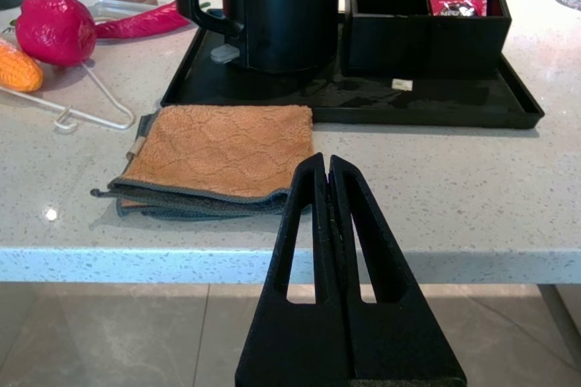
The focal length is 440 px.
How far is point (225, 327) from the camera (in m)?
1.216
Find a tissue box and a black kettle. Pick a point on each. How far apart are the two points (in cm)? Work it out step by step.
Tissue box: pixel (402, 43), depth ≈ 46.6 cm
Black kettle: pixel (276, 26), depth ≈ 44.1 cm
Gap across the image ≈ 13.5 cm
Depth gap = 46.6 - 44.1 = 2.5 cm
Straight-line distance = √(gap across the image² + depth gap²) = √(13.5² + 2.5²) = 13.7 cm
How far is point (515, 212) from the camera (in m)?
0.326
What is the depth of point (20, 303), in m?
1.203
